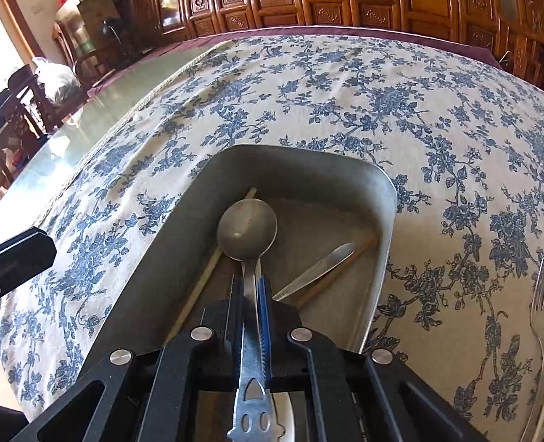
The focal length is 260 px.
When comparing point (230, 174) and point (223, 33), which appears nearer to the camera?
point (230, 174)

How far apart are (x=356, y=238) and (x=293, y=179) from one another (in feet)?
0.195

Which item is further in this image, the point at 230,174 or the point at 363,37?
the point at 363,37

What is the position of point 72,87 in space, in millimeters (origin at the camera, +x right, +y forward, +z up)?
(-1254, 1128, 870)

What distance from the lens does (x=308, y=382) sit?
0.067m

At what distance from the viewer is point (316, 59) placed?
37.1 cm

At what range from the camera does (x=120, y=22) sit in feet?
3.590

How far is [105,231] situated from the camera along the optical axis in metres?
0.223

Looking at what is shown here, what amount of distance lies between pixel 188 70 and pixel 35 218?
39.2 centimetres

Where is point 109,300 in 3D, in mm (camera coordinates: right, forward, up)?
(-133, 178, -67)

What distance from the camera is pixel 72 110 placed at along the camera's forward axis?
1.151 meters

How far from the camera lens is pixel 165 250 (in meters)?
0.143

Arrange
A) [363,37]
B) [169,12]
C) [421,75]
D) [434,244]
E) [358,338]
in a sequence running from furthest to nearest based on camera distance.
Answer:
[169,12]
[363,37]
[421,75]
[434,244]
[358,338]

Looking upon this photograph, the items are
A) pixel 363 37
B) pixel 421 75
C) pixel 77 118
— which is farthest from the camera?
pixel 77 118

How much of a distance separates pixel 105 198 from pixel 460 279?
1.136ft

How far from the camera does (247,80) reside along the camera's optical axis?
0.354 meters

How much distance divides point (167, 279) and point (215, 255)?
0.136ft

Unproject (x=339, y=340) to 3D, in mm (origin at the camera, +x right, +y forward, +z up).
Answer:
(40, 137, -69)

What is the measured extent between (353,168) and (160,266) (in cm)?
12.8

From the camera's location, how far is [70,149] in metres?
0.384

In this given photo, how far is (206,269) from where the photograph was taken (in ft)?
0.571

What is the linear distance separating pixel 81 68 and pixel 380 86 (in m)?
1.669

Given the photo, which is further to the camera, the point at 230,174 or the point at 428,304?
the point at 230,174
